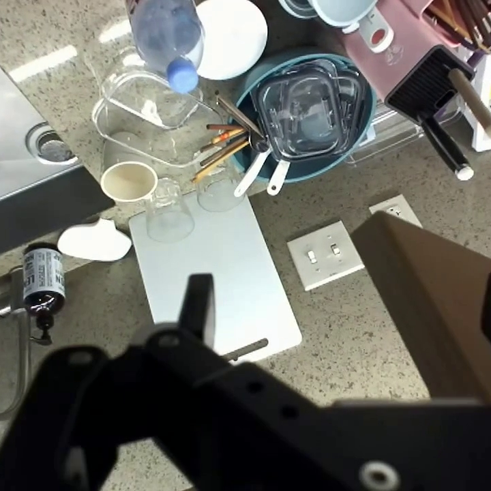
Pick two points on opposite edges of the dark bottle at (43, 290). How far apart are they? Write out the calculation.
True size ≈ 20.1 cm
Edges: (43, 243), (43, 344)
Apparent size = 344 - 243 = 101 px
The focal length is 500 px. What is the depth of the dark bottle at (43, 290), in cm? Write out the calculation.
Distance = focal length * true size / apparent size = 500 * 20.1 / 101 = 99.5 cm
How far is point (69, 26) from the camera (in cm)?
69.0
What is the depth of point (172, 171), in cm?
93.5
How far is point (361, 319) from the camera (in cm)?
85.8
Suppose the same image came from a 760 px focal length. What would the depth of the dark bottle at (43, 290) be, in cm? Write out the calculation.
Distance = focal length * true size / apparent size = 760 * 20.1 / 101 = 151.2 cm
